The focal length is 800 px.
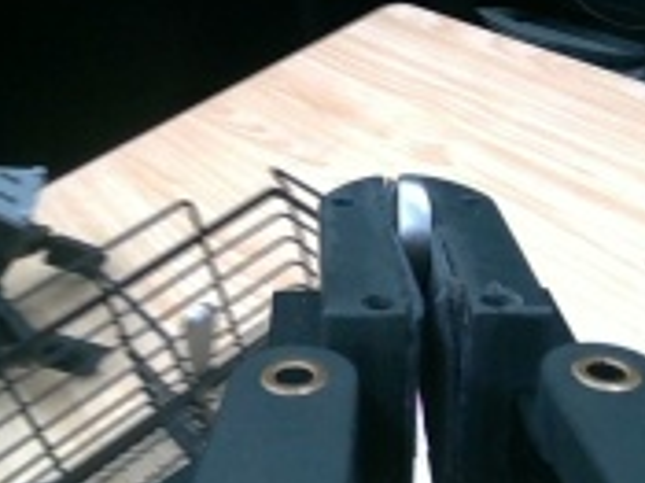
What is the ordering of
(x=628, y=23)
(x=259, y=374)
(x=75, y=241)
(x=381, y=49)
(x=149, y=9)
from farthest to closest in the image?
(x=628, y=23)
(x=149, y=9)
(x=381, y=49)
(x=75, y=241)
(x=259, y=374)

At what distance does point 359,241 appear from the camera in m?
0.092

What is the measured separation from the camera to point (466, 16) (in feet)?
6.110

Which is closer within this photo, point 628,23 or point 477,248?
point 477,248

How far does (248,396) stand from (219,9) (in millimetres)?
1610

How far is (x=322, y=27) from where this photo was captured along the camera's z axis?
1762mm

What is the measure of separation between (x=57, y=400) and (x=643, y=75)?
5.346ft

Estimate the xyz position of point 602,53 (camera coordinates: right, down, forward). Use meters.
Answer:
(0.638, -0.429, 1.791)

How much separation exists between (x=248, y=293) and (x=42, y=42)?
3.438ft

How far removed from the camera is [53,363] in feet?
1.612

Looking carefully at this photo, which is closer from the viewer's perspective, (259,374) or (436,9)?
(259,374)

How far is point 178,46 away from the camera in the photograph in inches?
62.03

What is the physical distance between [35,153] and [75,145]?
0.078 meters

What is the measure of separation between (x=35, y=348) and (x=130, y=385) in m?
0.061

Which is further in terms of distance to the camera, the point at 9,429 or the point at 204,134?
the point at 204,134

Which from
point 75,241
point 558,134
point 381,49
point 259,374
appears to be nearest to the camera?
point 259,374

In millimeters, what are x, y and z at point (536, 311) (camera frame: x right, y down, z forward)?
(20, 7, 76)

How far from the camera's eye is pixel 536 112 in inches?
25.50

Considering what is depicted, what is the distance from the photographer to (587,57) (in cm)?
180.1

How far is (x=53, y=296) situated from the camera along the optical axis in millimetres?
579

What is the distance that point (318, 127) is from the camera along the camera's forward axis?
2.249ft

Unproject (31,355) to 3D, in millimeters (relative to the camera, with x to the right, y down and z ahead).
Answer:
(-178, 69, 498)

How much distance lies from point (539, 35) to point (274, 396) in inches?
74.90
